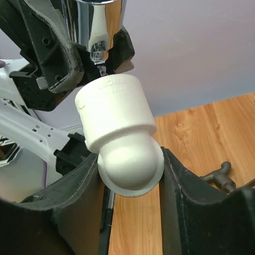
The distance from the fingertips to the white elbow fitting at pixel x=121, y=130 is 4.6 centimetres.
